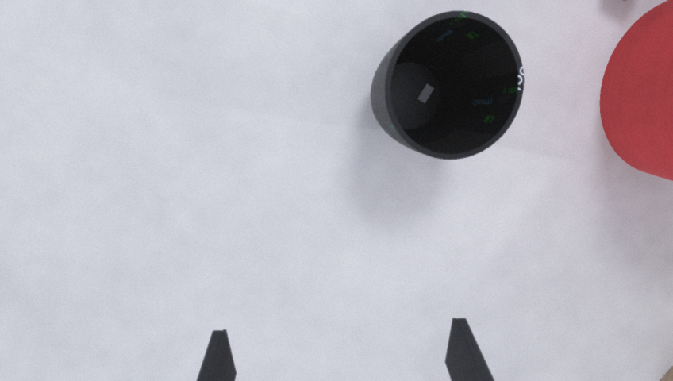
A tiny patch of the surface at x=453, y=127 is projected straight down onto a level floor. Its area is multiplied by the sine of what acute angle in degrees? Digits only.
7

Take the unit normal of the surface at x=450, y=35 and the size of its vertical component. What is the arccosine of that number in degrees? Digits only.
87

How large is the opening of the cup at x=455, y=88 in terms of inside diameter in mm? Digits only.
51

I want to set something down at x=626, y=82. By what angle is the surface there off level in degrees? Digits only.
85

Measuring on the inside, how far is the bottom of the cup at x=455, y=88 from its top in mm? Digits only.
64

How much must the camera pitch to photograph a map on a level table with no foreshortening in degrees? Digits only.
13

